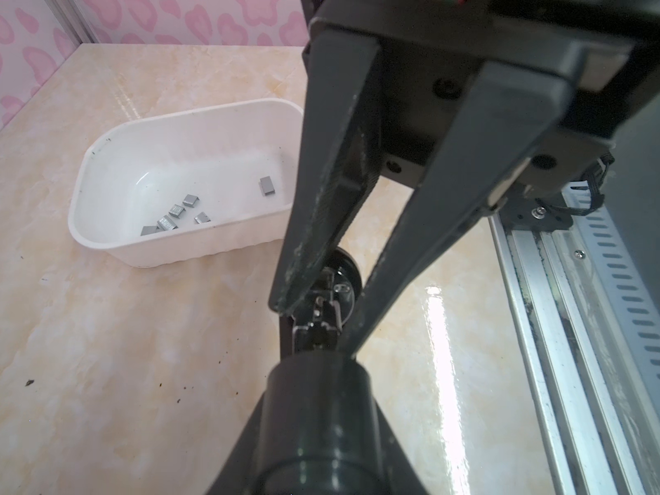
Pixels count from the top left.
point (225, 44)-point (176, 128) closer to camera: Point (176, 128)
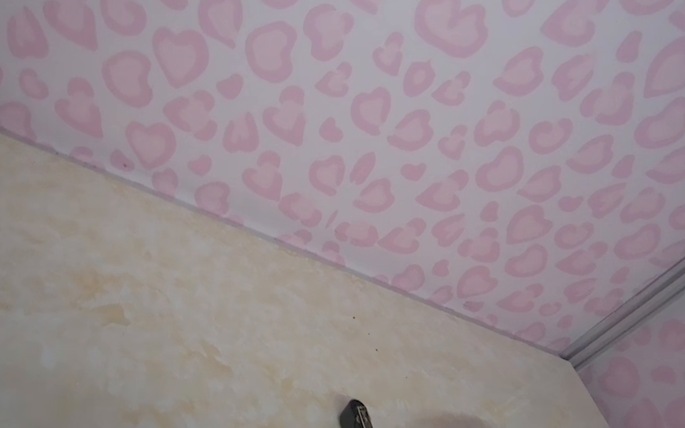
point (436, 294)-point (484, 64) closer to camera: Point (484, 64)
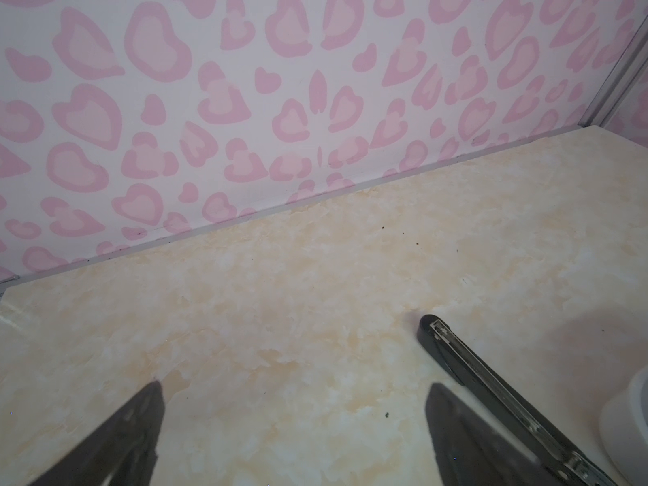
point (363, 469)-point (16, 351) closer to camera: Point (363, 469)
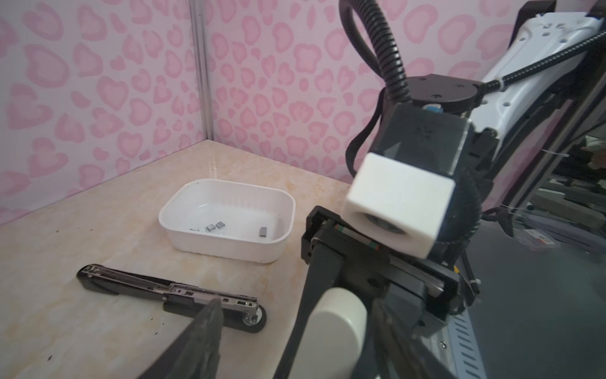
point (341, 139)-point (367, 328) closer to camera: Point (367, 328)
